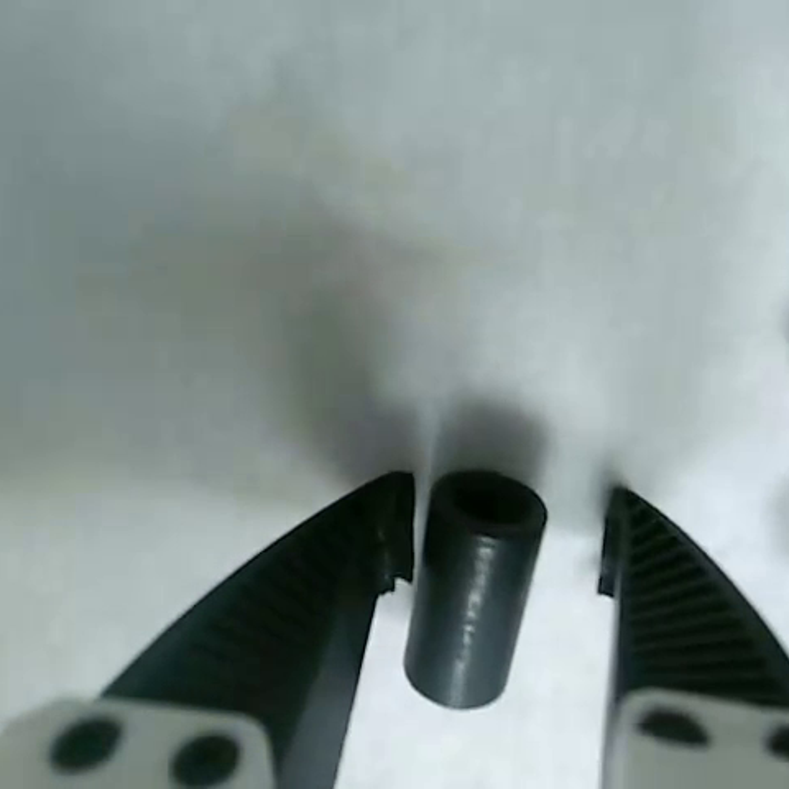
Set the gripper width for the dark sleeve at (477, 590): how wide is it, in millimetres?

~19 mm.

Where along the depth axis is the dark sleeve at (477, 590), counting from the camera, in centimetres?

~12.2 cm.

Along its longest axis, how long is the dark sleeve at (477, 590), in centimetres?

~4.3 cm.

